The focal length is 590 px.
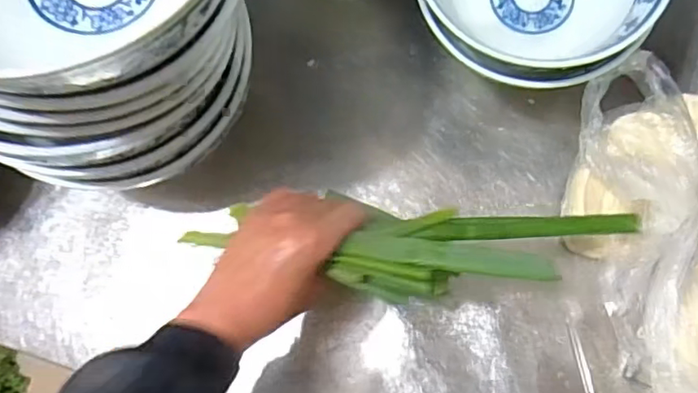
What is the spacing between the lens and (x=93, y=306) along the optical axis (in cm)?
54.4

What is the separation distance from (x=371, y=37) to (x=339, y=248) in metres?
0.255

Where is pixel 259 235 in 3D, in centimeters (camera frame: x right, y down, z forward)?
(-5.5, 2.6, 38.6)

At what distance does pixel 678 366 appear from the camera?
42.4 centimetres

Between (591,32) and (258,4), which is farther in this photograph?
(258,4)

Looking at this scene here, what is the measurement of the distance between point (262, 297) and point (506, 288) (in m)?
0.238

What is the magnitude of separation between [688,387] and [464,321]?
188 mm

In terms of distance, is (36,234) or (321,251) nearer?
(321,251)

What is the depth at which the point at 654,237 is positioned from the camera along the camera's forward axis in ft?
1.480

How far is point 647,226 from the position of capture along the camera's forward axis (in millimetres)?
453

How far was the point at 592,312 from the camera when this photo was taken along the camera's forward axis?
49.5 centimetres

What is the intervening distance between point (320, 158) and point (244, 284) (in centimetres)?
21.0

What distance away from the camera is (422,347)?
1.656 ft

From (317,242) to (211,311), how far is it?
7.7 centimetres

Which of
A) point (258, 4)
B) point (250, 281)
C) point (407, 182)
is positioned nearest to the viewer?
point (250, 281)

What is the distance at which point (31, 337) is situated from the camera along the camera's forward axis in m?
0.542

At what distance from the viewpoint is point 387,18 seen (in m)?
0.580

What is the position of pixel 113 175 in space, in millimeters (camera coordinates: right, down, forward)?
(-160, -13, 433)

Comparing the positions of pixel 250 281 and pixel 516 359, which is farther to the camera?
pixel 516 359

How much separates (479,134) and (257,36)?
232mm

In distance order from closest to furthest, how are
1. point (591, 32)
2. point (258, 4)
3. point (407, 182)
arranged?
point (591, 32)
point (407, 182)
point (258, 4)

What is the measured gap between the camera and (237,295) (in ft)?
1.223

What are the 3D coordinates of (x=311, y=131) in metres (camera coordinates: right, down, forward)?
(-0.033, -0.060, 0.567)
